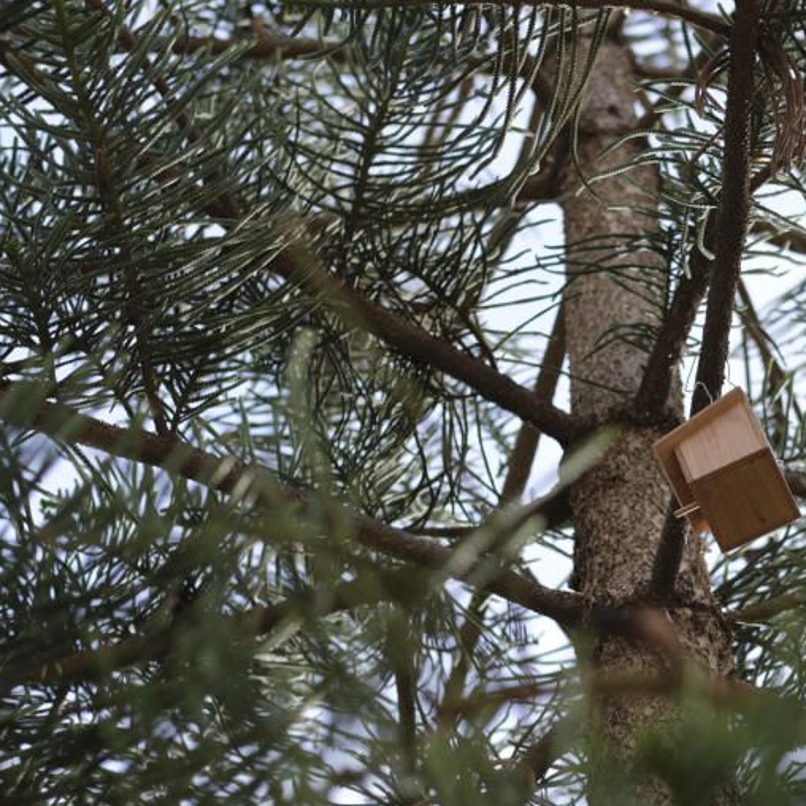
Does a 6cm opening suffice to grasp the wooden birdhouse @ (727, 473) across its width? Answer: no
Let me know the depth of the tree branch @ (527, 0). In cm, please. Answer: 261.6cm
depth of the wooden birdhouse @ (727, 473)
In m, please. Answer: 2.742m
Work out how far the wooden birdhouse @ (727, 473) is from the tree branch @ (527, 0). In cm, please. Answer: 59.6cm
